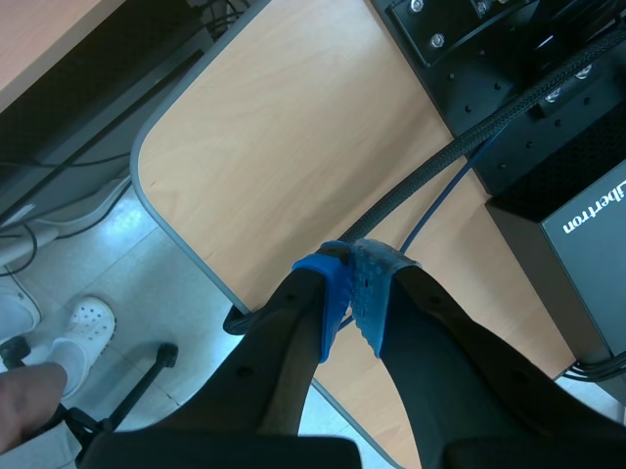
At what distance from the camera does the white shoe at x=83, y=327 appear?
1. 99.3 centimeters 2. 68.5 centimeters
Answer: 1
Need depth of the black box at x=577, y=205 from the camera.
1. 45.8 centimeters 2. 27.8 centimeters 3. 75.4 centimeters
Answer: 2
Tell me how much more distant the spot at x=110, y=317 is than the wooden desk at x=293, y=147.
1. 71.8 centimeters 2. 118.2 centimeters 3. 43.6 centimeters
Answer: 1
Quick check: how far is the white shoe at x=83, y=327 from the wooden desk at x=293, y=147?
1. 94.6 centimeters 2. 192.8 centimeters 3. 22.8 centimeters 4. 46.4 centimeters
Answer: 1
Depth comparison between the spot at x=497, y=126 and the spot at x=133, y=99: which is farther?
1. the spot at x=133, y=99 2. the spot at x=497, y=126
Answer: 1
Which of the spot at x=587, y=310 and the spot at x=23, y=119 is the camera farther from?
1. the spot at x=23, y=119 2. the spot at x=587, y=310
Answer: 1
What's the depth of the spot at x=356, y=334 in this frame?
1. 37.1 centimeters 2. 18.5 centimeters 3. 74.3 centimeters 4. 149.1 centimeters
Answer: 1
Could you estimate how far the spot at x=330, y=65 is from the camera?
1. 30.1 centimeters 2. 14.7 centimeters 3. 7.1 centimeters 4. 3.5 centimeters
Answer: 1
